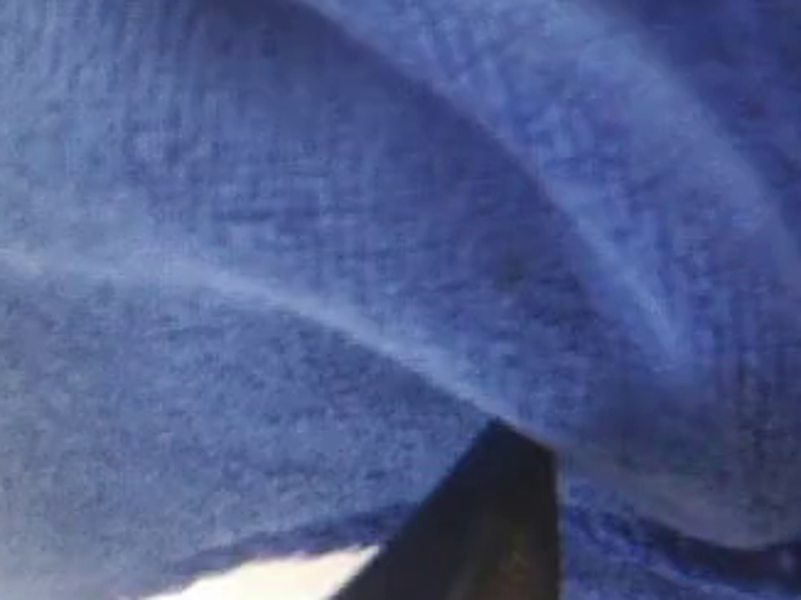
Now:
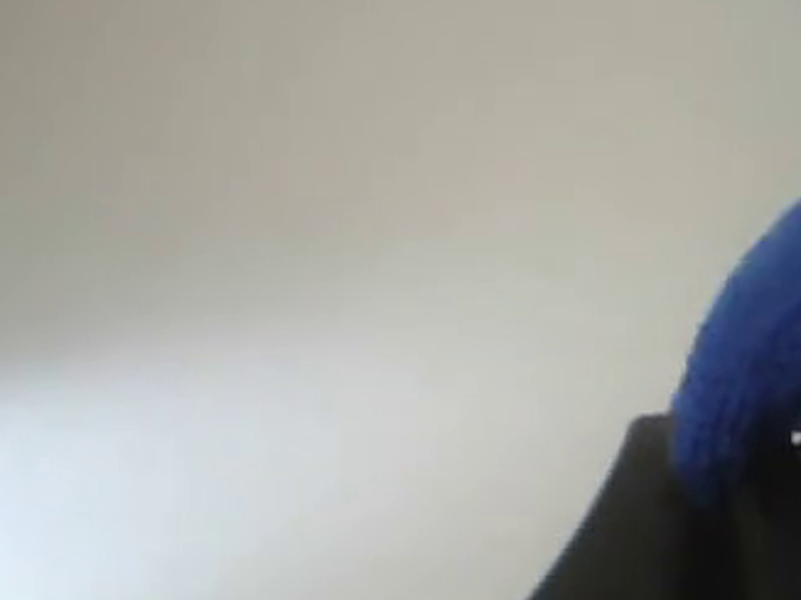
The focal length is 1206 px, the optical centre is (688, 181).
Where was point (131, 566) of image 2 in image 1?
out of view
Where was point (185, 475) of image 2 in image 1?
out of view
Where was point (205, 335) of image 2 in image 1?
out of view
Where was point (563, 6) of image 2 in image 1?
out of view
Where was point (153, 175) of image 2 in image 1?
out of view
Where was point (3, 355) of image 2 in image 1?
out of view
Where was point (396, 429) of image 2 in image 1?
out of view
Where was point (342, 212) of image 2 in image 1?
out of view
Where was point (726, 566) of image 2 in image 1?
on the gripper
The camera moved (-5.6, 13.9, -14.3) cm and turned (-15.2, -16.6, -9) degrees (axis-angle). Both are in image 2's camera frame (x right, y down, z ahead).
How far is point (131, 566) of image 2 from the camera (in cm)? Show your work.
Same point in image 1: out of view, so can't triangulate
Depth ≈ 49.3 cm
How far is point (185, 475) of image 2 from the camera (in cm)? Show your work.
Same point in image 1: out of view, so can't triangulate
Depth ≈ 47.0 cm
